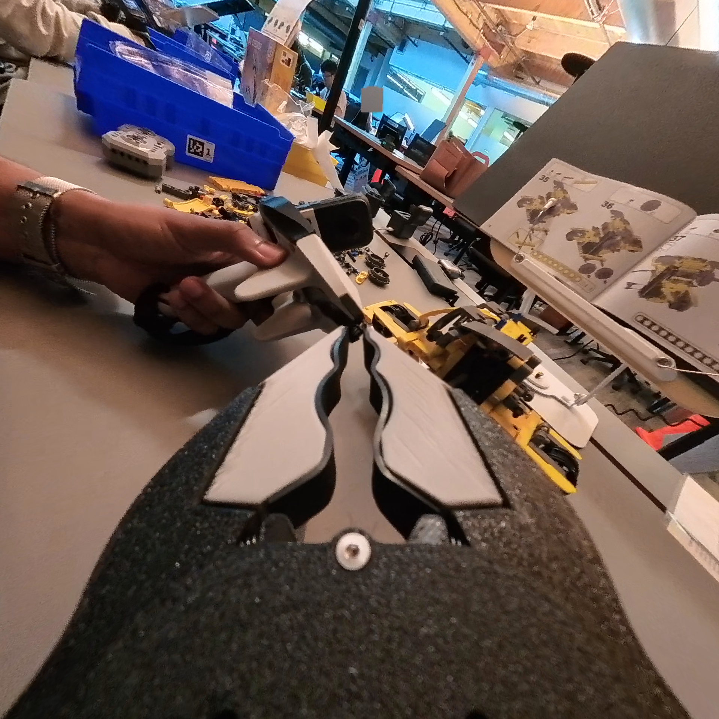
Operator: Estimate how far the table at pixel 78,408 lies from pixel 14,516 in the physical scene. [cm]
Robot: 6cm
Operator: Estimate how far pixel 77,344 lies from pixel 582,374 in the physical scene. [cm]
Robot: 375cm
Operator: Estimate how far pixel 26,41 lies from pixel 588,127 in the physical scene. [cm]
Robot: 105cm
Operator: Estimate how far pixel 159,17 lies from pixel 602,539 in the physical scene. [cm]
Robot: 280cm
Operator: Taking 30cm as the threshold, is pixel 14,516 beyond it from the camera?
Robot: No
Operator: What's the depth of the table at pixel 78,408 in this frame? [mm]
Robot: 172mm
